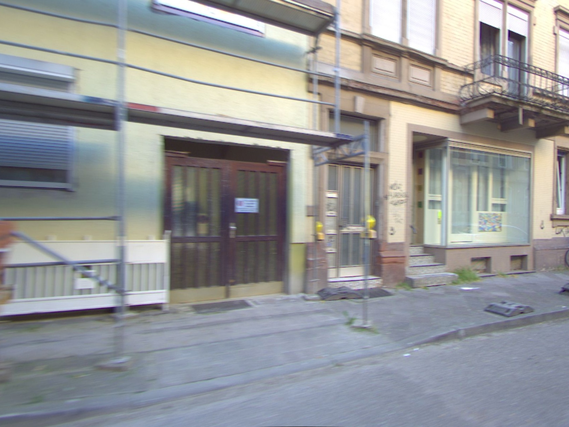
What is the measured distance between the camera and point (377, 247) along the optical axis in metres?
7.23

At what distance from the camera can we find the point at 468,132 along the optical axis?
834cm

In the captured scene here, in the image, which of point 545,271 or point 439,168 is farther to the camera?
point 545,271

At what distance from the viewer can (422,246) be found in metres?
8.54

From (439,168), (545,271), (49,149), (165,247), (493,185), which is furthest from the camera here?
(493,185)

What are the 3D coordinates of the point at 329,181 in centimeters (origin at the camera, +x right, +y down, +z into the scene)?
(90, -61, 696)

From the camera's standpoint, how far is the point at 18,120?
4.60 meters

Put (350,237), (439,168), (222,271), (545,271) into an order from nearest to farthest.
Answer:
(222,271)
(350,237)
(439,168)
(545,271)

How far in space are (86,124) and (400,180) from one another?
229 inches

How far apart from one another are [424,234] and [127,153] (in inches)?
273

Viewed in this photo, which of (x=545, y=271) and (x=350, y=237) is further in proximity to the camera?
(x=545, y=271)

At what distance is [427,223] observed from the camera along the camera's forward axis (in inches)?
344

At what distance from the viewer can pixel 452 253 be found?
8.20m

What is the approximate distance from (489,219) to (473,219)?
2.26ft

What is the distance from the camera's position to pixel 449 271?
7.85 m

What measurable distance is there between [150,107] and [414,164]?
6.93 metres

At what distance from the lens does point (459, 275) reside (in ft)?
26.7

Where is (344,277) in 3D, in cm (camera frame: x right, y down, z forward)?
(123, 124, 701)

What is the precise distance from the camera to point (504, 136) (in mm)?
8940

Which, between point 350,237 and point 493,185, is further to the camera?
point 493,185

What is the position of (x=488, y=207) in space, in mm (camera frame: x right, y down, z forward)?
(5826, -163, 9712)

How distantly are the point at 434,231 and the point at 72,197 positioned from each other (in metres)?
7.82

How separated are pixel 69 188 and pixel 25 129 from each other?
0.88 meters
